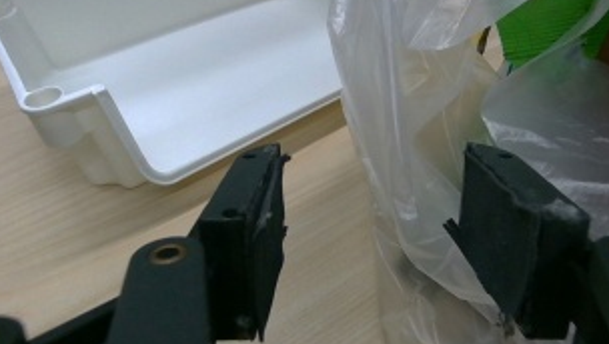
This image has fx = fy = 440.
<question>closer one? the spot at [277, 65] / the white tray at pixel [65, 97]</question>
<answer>The white tray at pixel [65, 97] is the nearer one.</answer>
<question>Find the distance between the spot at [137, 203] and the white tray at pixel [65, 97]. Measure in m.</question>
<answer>approx 0.081 metres</answer>
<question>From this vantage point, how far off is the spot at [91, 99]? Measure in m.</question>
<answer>Estimated at 0.209 metres.</answer>
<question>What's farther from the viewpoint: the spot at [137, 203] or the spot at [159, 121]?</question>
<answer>The farther one is the spot at [159, 121].</answer>
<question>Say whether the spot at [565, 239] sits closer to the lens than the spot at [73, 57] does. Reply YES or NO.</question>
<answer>YES</answer>
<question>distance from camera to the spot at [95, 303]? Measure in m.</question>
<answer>I'd say 0.222 metres.</answer>
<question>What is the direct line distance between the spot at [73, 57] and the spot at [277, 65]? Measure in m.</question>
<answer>roughly 0.169 metres</answer>
